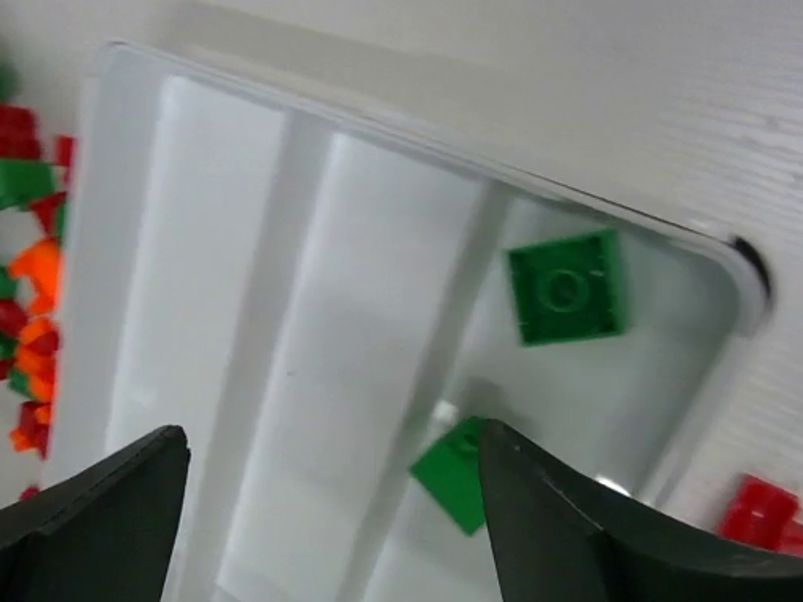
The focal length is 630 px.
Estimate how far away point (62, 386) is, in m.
0.327
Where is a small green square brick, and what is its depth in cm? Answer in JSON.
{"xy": [5, 183], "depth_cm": 33.6}
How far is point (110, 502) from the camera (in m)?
0.104
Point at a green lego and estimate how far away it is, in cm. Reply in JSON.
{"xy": [567, 279], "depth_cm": 19.1}
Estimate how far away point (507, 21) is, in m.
0.216
